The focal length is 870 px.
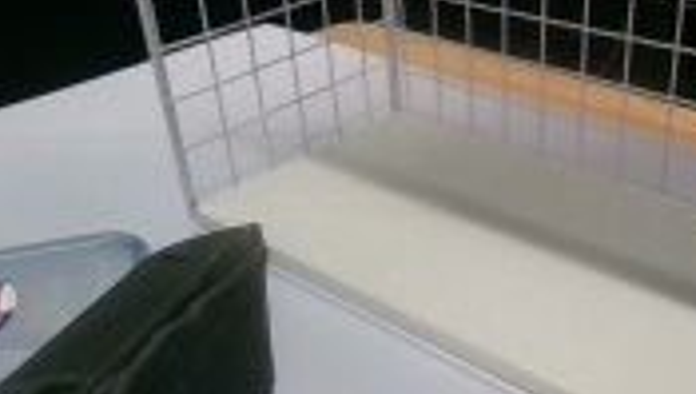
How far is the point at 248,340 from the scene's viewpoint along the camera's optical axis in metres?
0.096

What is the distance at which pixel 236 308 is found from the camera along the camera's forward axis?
0.093m

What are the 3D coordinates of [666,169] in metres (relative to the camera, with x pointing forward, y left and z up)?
(0.445, -0.171, 0.015)

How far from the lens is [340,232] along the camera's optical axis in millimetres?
428

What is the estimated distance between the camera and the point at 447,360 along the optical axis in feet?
1.164

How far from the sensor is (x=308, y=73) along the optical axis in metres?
0.661

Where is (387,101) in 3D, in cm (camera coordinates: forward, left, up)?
(60.3, -3.0, 6.5)

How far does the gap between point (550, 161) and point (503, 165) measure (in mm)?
27

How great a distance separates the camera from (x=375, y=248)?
16.24 inches

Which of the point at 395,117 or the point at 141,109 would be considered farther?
the point at 141,109

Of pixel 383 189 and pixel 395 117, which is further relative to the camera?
pixel 395 117

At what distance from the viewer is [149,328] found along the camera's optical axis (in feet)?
0.261

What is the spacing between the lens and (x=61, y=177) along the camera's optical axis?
0.543 meters

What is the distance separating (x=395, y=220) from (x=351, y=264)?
0.041 m

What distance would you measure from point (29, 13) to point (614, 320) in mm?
682

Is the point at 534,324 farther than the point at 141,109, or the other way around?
the point at 141,109

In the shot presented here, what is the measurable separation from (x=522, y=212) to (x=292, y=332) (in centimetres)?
12.9

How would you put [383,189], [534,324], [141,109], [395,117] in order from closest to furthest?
[534,324] → [383,189] → [395,117] → [141,109]

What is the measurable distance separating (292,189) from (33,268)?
5.39 inches

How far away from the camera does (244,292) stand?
0.095 meters

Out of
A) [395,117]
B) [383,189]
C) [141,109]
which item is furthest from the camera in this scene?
[141,109]

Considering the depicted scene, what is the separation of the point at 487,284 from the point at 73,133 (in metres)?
0.328

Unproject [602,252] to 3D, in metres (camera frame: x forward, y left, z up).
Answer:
(0.388, -0.118, -0.026)
